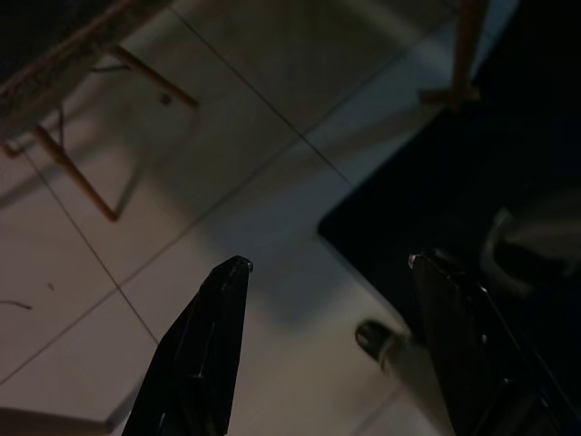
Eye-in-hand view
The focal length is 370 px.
- distance from camera to point (364, 21)?
- 106.2 cm.
- Depth to point (463, 68), please.
- It's about 76.7 cm away.
- How far is point (298, 104) from where the picture was taken?
- Approximately 98.4 cm.
- Depth of point (129, 242) from the viewer?
- The camera is 88.9 cm from point (129, 242).
- How far does the camera sit from point (126, 224)?
- 90.0 cm from the camera.
- How far from the camera would you say point (336, 222) is?
- The depth is 88.6 cm.
